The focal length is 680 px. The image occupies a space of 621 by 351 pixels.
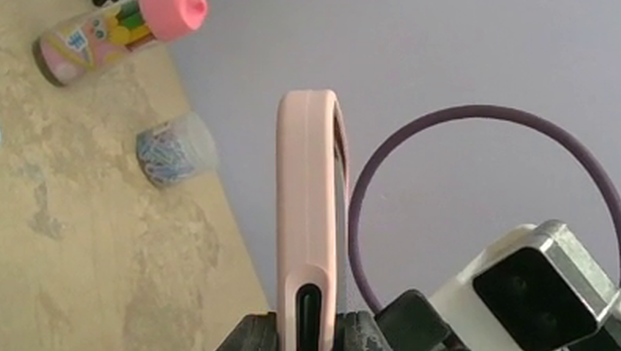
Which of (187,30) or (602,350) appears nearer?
(602,350)

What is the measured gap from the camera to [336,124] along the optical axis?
13.6 centimetres

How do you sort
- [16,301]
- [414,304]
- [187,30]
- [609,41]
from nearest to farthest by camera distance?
[414,304] → [16,301] → [187,30] → [609,41]

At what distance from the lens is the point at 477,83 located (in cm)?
76.3

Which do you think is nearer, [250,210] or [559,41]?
[559,41]

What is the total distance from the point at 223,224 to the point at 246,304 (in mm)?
95

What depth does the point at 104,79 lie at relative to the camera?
0.622 meters

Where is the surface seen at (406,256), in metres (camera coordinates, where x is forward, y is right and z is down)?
(0.795, 0.116, 0.096)

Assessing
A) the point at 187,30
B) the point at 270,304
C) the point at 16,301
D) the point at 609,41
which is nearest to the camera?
the point at 16,301

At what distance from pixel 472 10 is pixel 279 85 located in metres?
0.239

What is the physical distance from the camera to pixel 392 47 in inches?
30.75

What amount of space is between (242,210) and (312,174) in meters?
0.710

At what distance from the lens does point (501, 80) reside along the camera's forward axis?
2.484 feet

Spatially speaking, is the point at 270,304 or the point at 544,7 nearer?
the point at 544,7

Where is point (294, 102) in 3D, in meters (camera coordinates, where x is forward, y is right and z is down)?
(0.132, -0.003, -0.014)

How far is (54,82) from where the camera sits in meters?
0.539

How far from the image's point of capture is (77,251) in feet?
1.582

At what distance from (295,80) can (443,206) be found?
22.8cm

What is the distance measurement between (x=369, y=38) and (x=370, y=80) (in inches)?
1.90

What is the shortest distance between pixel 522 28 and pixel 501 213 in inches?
8.23

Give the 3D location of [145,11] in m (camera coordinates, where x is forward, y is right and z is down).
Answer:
(0.506, -0.120, -0.119)

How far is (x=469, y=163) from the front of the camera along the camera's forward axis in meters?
0.771

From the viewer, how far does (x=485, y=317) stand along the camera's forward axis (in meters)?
0.271
